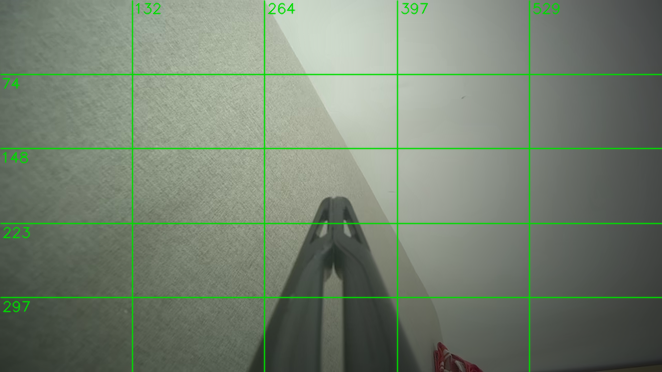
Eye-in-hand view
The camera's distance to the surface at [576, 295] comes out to 27.5 in.
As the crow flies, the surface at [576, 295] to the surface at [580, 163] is 17.6 in.
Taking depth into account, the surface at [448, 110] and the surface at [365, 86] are 7.5 in apart.
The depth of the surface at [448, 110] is 21.7 in.
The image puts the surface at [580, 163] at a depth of 21.3 in.
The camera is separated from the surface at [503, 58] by 18.6 in.
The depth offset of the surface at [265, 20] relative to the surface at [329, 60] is -9.9 in.
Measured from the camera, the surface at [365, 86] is 22.0 in away.
